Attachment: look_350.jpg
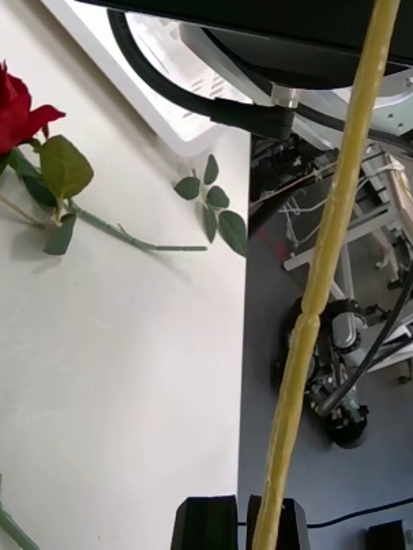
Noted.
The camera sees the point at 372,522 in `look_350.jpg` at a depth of 2504 mm.
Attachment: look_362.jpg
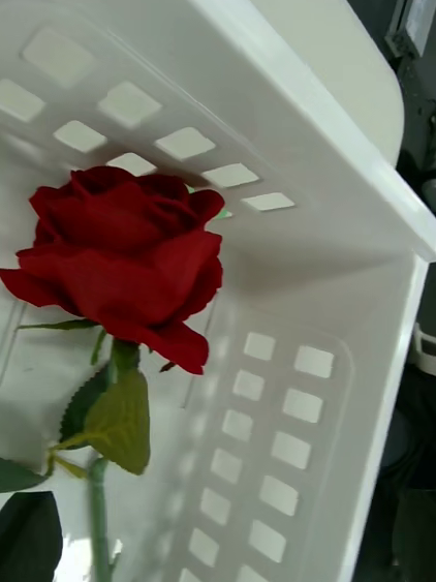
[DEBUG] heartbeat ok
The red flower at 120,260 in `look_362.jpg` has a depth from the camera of 138 mm.
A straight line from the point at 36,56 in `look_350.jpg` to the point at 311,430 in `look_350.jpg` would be 2154 mm long.
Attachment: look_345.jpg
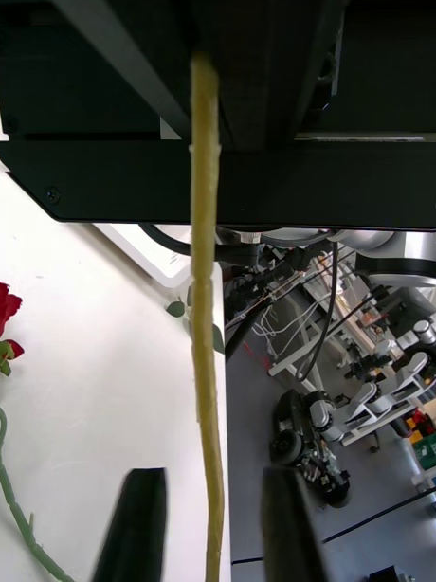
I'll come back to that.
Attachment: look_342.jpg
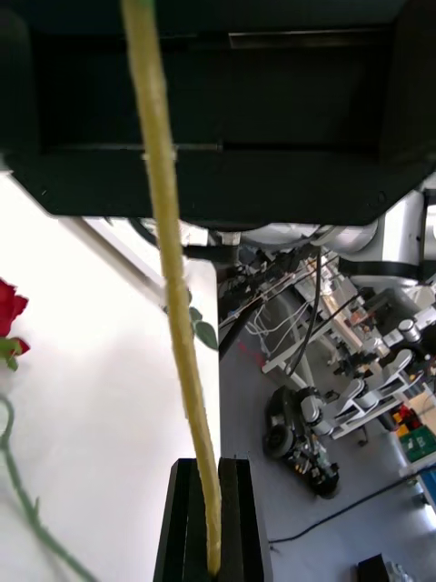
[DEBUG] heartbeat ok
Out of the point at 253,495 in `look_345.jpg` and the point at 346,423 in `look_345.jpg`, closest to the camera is the point at 253,495 in `look_345.jpg`.
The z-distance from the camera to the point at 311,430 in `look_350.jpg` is 2370 mm.
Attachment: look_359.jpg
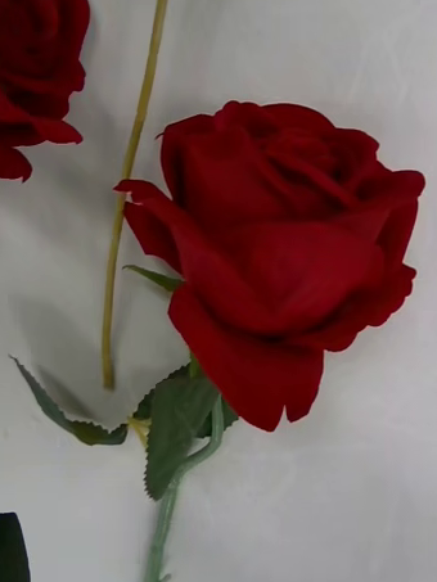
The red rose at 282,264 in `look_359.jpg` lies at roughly 124 mm from the camera.
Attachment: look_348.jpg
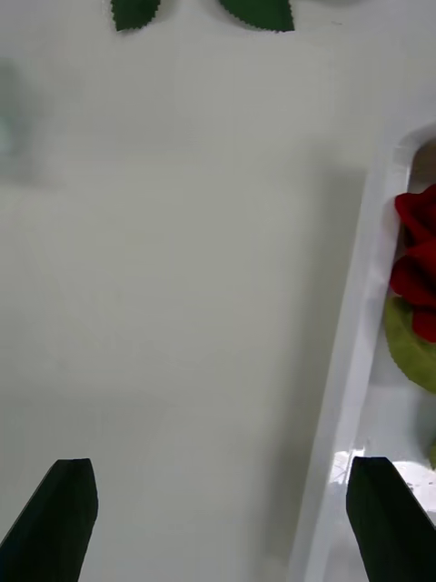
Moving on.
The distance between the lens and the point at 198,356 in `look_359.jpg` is 125 mm.
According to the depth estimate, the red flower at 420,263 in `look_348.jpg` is 172 mm from the camera.
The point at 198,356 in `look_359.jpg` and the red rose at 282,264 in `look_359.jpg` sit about 31 mm from each other.
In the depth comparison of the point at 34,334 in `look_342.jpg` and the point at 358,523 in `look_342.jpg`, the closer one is the point at 34,334 in `look_342.jpg`.
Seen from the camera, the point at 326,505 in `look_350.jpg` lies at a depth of 2212 mm.
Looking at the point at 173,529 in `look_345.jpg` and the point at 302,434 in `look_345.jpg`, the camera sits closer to the point at 173,529 in `look_345.jpg`.
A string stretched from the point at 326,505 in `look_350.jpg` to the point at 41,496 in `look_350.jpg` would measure 2130 mm.
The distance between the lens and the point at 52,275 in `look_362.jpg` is 154 mm.
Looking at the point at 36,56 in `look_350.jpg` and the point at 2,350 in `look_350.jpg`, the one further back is the point at 36,56 in `look_350.jpg`.
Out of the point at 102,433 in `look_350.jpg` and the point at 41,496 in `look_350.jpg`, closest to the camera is the point at 41,496 in `look_350.jpg`.
